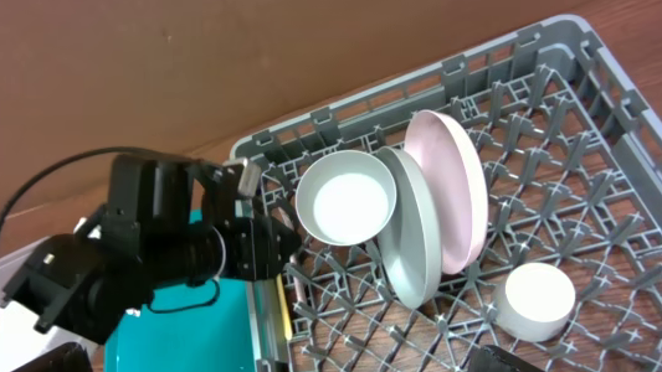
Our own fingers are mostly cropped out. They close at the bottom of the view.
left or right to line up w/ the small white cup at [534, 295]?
Right
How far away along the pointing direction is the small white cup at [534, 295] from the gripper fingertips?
24.7cm
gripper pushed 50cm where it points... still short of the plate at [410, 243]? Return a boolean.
False
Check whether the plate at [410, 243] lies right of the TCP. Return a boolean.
True
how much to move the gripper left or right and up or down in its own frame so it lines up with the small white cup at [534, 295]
Right 24.3cm, down 15.6cm
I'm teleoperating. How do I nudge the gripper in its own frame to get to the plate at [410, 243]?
Right 15.3cm, down 15.4cm, forward 34.9cm
